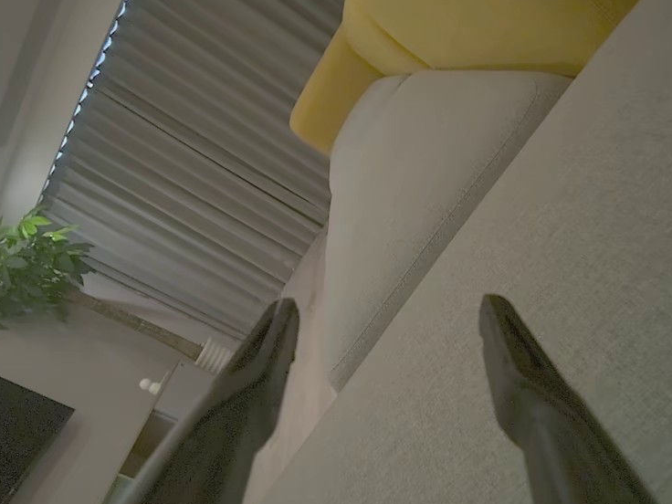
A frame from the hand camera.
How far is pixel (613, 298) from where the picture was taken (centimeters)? Approx. 20.0 centimeters
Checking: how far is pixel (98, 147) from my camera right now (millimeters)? Approx. 3722 millimeters
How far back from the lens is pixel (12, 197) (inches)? Approx. 149.6 inches
